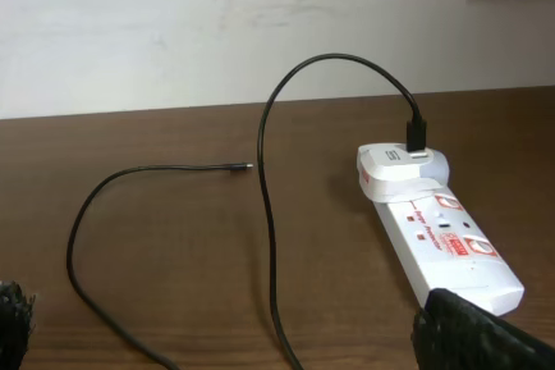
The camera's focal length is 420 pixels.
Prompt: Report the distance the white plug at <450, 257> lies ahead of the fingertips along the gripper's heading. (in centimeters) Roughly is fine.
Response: 17

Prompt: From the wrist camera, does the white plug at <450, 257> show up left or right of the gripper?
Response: right

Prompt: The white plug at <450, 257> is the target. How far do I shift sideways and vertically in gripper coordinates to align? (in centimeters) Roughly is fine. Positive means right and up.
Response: 16, -12

